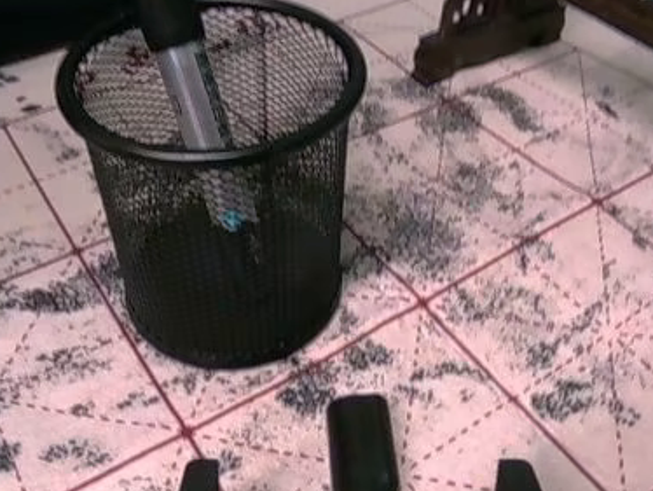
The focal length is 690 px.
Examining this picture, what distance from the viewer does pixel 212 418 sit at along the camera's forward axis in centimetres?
22.8

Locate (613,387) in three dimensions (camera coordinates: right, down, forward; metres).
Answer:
(0.102, 0.050, 0.241)

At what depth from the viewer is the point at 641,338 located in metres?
0.255

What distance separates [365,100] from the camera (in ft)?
1.179

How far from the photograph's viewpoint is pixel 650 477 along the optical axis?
0.217 meters

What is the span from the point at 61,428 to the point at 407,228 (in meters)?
0.156

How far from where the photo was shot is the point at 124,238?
211 mm

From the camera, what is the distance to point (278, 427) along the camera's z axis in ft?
0.746

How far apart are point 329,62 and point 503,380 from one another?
125mm

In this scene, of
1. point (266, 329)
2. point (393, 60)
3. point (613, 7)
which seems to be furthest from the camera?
point (393, 60)

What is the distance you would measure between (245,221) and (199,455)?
0.080 meters

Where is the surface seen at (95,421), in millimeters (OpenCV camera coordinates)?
(-77, 59, 226)

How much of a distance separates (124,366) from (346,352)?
7.9cm

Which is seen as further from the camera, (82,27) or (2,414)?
(82,27)

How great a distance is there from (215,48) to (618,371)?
184 millimetres

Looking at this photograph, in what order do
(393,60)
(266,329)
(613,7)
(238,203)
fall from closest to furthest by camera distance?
(238,203) → (266,329) → (613,7) → (393,60)

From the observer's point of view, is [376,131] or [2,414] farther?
[376,131]

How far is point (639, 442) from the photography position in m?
0.226

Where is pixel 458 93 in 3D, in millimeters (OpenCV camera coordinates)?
(70, -80, 366)

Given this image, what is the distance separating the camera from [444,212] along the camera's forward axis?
0.987 feet

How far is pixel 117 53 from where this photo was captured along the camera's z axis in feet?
0.734

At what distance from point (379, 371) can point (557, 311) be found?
7.5 centimetres

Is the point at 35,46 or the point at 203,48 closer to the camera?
the point at 203,48
